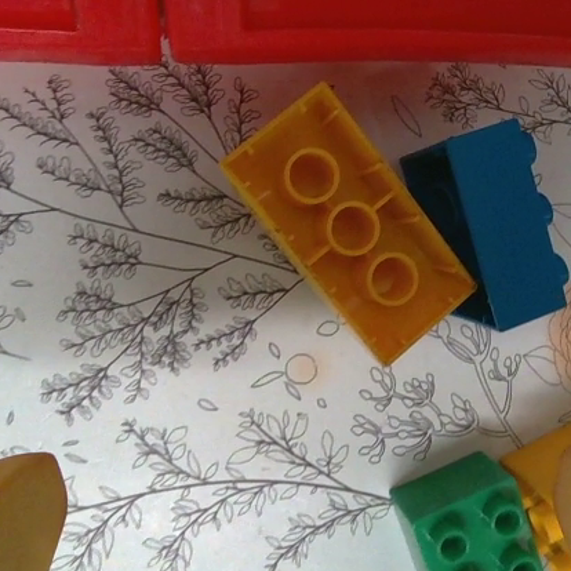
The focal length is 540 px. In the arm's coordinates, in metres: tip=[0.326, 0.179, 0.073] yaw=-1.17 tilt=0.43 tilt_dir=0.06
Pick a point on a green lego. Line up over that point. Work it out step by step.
Green lego: at (473, 542)
Spot straight below the gripper: (276, 392)
Offset right in the picture ≈ 0.050 m
Offset up in the picture ≈ -0.040 m
Picture right, in the arm's axes = (cos(yaw), sin(yaw)) = (cos(-1.17), sin(-1.17)) = (0.390, -0.921)
Picture up, in the arm's axes = (-sin(yaw), cos(yaw)) = (0.921, 0.390)
Move = offset right × picture right + offset up × picture up = 0.050 × (0.390, -0.921) + (-0.040) × (0.921, 0.390) = (-0.017, -0.062) m
Goal = tip + move = (0.326, 0.179) + (-0.017, -0.062) = (0.309, 0.117) m
Length of the move = √((-0.017)² + (-0.062)²) = 0.064 m
Lined up before the move (within 0.02 m)? 0.064 ≥ 0.02, so no
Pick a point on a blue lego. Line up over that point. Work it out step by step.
Blue lego: at (494, 225)
Spot straight below the gripper: (276, 392)
Offset right in the picture ≈ 0.048 m
Offset up in the picture ≈ 0.045 m
Picture right, in the arm's axes = (cos(yaw), sin(yaw)) = (cos(-1.17), sin(-1.17)) = (0.390, -0.921)
Picture up, in the arm's axes = (-sin(yaw), cos(yaw)) = (0.921, 0.390)
Move = offset right × picture right + offset up × picture up = 0.048 × (0.390, -0.921) + 0.045 × (0.921, 0.390) = (0.060, -0.027) m
Goal = tip + move = (0.326, 0.179) + (0.060, -0.027) = (0.386, 0.152) m
Length of the move = √(0.060² + (-0.027)²) = 0.066 m
Lined up before the move (within 0.02 m)? 0.066 ≥ 0.02, so no
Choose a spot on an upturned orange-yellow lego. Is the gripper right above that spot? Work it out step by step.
Upturned orange-yellow lego: at (345, 237)
Spot straight below the gripper: (276, 392)
Offset right in the picture ≈ 0.015 m
Offset up in the picture ≈ 0.043 m
Picture right, in the arm's axes = (cos(yaw), sin(yaw)) = (cos(-1.17), sin(-1.17)) = (0.390, -0.921)
Picture up, in the arm's axes = (-sin(yaw), cos(yaw)) = (0.921, 0.390)
Move = offset right × picture right + offset up × picture up = 0.015 × (0.390, -0.921) + 0.043 × (0.921, 0.390) = (0.045, 0.003) m
Goal = tip + move = (0.326, 0.179) + (0.045, 0.003) = (0.371, 0.182) m
Length of the move = √(0.045² + 0.003²) = 0.045 m
Lined up (within 0.02 m)? 0.045 ≥ 0.02, so no
